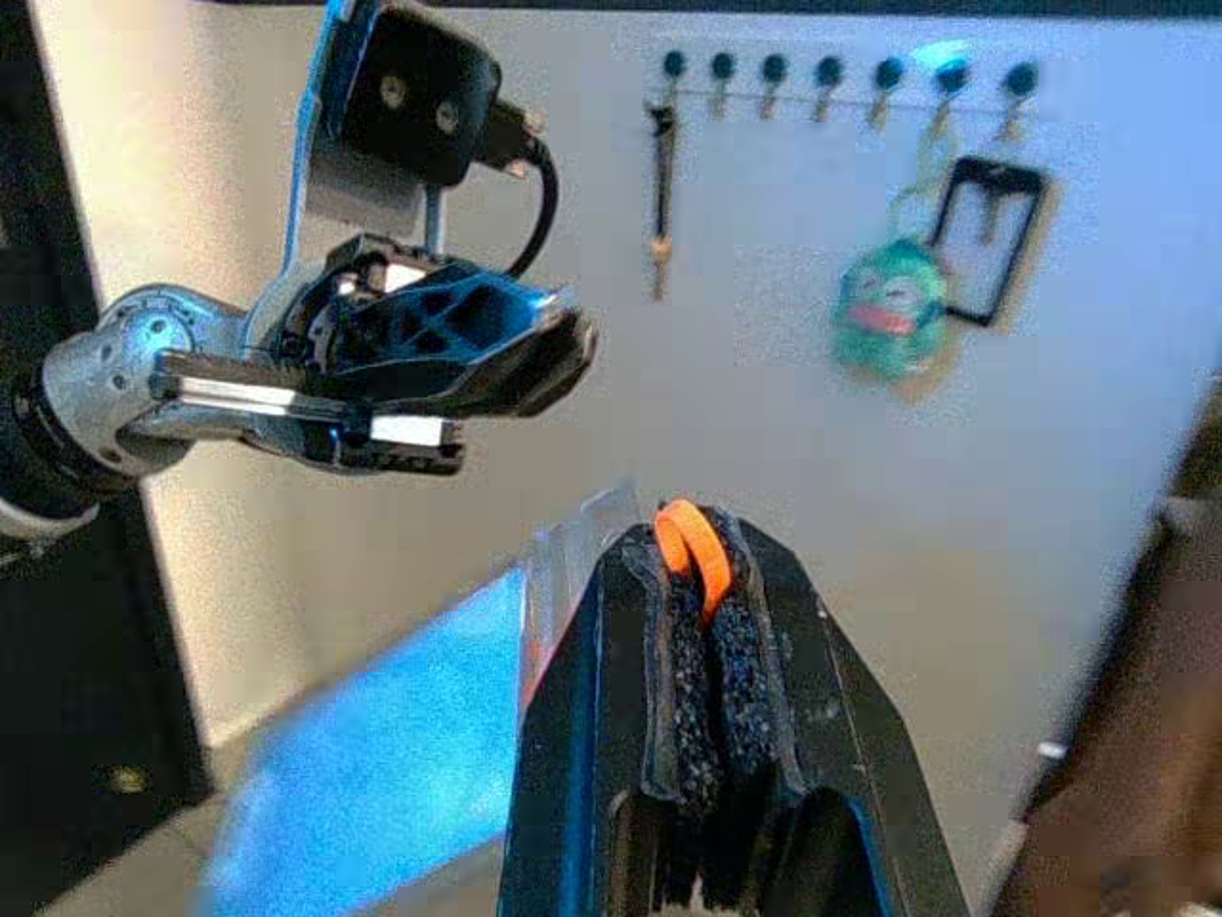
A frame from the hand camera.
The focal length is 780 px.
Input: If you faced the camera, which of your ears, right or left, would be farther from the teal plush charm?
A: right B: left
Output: A
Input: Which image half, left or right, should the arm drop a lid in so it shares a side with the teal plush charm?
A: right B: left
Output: A
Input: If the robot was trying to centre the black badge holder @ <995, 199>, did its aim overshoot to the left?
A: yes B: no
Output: A
